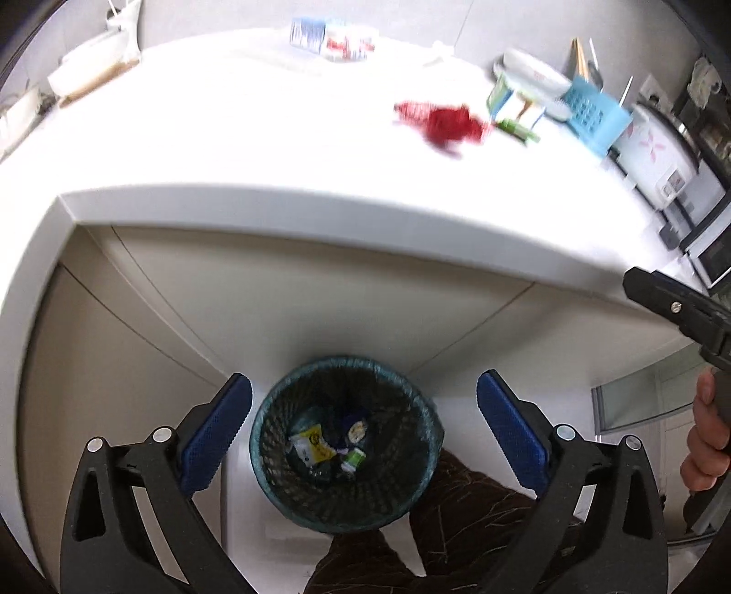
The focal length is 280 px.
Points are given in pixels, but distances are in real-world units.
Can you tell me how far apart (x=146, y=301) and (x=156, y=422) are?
18.9cm

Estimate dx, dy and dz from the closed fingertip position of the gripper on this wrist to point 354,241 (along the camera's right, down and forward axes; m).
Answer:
(-0.005, -0.070, 0.033)

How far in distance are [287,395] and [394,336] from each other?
20.6cm

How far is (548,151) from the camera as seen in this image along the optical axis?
0.25 metres

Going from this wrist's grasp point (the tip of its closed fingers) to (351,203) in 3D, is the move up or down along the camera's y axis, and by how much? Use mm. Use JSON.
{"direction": "up", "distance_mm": 84}

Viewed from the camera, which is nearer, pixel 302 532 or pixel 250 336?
pixel 250 336

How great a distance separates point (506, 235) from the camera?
0.15 meters

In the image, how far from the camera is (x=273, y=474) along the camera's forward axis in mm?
359

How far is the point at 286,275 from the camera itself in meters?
0.24

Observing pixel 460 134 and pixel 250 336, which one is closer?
pixel 460 134

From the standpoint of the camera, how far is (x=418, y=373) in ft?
1.80

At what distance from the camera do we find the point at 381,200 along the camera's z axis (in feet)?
0.45

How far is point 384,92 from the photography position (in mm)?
211

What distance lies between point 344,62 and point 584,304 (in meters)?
0.40

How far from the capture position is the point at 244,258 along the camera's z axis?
213 millimetres

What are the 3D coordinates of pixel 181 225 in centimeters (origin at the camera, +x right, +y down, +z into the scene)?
(-11.6, -4.8, 14.8)

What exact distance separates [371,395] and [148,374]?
1.243ft

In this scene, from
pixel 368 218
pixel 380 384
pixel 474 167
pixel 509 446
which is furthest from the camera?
pixel 380 384

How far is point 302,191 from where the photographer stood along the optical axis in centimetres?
13.1

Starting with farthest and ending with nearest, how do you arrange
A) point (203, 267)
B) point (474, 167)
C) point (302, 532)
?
point (302, 532)
point (203, 267)
point (474, 167)

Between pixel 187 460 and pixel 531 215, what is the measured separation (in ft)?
0.73

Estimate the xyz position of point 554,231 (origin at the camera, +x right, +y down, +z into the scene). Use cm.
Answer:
(13.8, -5.0, 16.4)

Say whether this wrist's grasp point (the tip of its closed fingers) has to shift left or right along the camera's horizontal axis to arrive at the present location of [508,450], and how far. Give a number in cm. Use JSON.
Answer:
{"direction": "right", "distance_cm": 5.0}

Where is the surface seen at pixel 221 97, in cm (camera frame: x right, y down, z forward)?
(-11.8, -17.1, 16.8)

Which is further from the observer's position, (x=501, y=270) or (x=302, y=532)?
(x=302, y=532)

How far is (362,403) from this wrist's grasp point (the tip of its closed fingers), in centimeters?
45.0
